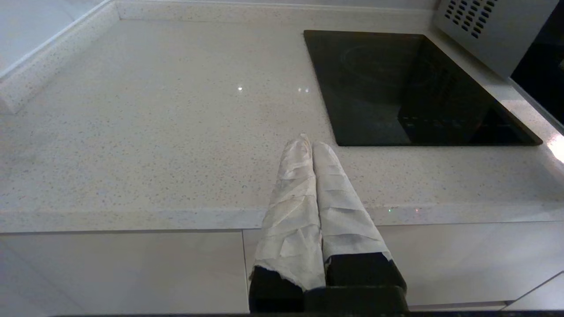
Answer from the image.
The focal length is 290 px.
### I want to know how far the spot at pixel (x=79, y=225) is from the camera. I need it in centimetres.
Around 31.9 cm.

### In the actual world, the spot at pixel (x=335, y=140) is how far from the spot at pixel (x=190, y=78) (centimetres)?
Around 28.9 cm.

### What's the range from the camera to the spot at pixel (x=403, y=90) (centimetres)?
Around 51.7 cm.

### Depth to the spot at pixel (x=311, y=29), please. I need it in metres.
Around 0.709 m.

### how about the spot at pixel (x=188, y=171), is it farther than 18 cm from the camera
Yep.

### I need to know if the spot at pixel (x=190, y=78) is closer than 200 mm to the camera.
Nope.

